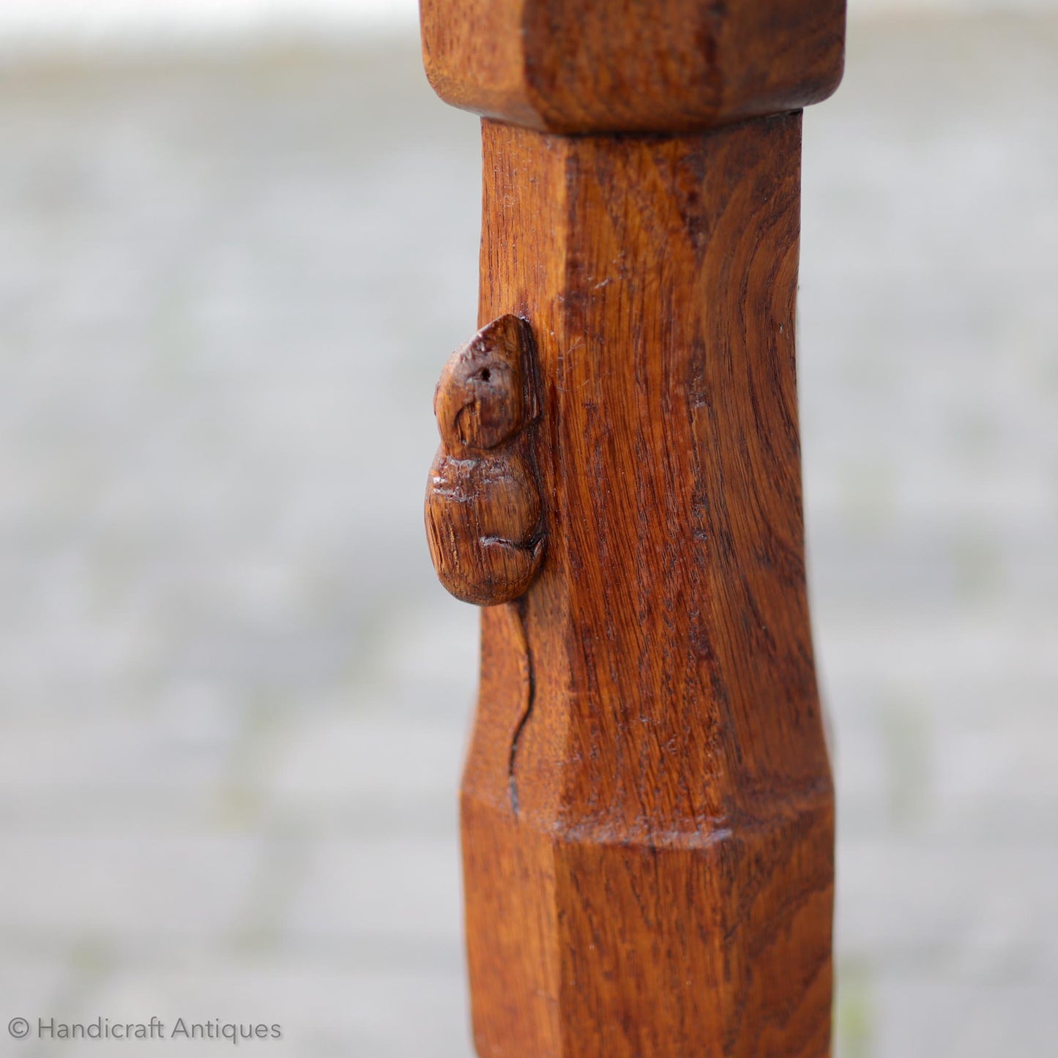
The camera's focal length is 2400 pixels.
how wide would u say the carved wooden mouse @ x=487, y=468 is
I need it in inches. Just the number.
0.7

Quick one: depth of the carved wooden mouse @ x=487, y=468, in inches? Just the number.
15.5

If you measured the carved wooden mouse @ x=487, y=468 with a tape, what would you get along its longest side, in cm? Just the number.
4.7

